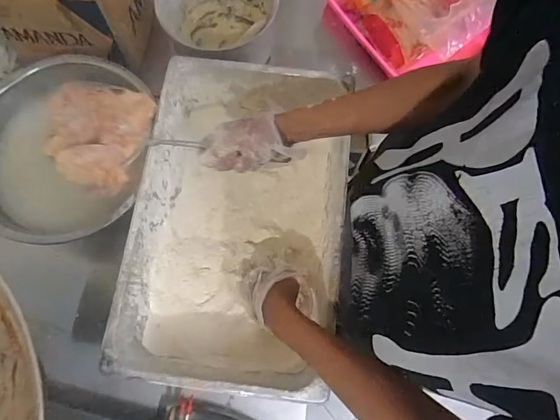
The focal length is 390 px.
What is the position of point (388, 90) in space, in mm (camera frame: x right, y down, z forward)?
(139, -153, 502)

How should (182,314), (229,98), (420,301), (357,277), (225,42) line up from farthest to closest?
(225,42)
(229,98)
(182,314)
(357,277)
(420,301)

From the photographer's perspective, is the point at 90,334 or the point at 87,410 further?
the point at 90,334

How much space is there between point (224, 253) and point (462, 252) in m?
0.494

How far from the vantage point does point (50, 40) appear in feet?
2.466

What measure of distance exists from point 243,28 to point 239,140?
464 millimetres

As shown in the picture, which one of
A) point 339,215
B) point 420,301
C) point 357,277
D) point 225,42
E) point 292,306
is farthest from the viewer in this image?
point 225,42

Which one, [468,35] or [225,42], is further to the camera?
[225,42]

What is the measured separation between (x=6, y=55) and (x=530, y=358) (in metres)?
1.003

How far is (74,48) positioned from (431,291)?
30.96 inches

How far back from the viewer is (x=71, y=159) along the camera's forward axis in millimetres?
575

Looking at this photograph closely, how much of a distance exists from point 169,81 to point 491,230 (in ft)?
1.960

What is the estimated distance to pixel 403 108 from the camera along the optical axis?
1.642 feet

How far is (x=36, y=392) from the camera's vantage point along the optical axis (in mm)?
460

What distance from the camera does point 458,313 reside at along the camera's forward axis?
29.4 centimetres

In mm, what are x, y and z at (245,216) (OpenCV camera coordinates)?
(-66, 12, 752)

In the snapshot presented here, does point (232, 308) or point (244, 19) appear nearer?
point (232, 308)

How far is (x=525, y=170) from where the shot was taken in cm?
24.0

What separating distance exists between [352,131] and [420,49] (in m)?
0.422

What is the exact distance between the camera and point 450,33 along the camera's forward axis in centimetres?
76.0

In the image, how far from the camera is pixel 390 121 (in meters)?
0.512

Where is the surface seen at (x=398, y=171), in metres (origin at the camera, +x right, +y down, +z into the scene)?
(0.120, -0.038, 0.396)

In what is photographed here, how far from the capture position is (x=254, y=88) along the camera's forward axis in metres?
0.730
